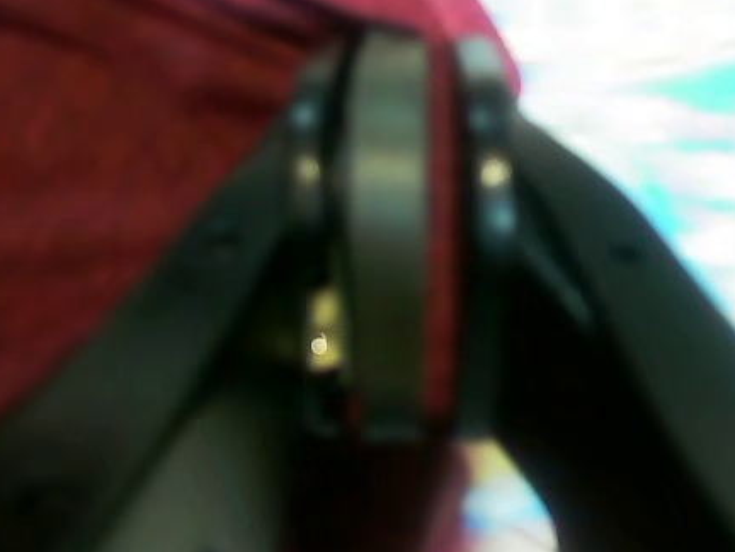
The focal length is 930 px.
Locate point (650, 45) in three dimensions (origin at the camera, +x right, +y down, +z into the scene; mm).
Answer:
(74, -60, 234)

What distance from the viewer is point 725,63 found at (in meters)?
0.239

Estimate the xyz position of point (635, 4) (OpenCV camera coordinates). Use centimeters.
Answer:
(7.0, -7.1, 23.4)

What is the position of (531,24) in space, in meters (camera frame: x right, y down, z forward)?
(0.042, -0.063, 0.228)

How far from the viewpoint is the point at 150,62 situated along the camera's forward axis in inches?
7.35

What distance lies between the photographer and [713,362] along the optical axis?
7.1 cm

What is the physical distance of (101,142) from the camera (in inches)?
7.28

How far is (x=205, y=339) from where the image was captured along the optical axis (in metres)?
0.075

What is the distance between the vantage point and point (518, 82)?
0.218 metres

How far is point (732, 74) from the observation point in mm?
239

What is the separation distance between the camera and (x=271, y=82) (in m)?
0.187

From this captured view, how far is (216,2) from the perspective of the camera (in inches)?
7.22
